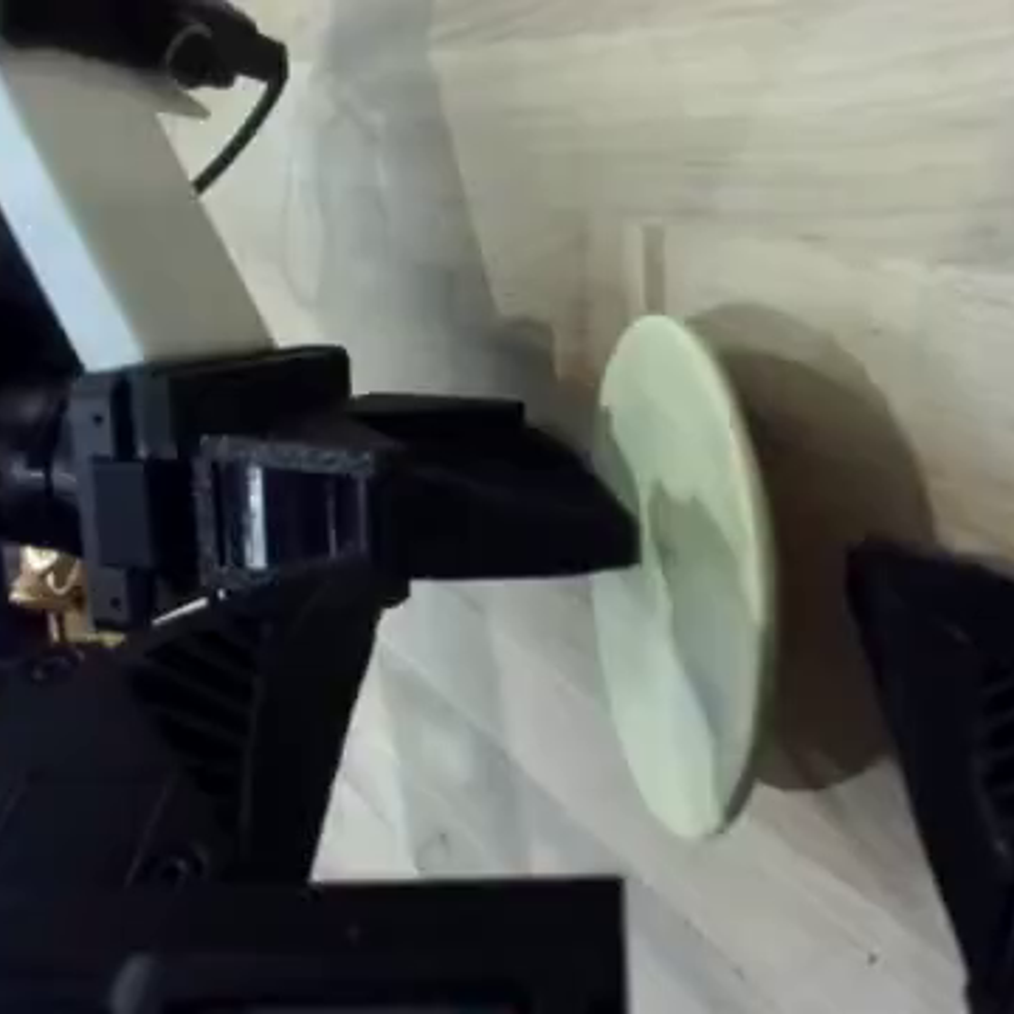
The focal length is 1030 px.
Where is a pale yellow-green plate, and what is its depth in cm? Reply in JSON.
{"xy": [685, 609], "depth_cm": 22.6}
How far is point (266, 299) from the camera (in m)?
0.485
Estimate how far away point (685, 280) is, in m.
0.246
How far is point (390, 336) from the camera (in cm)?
38.3
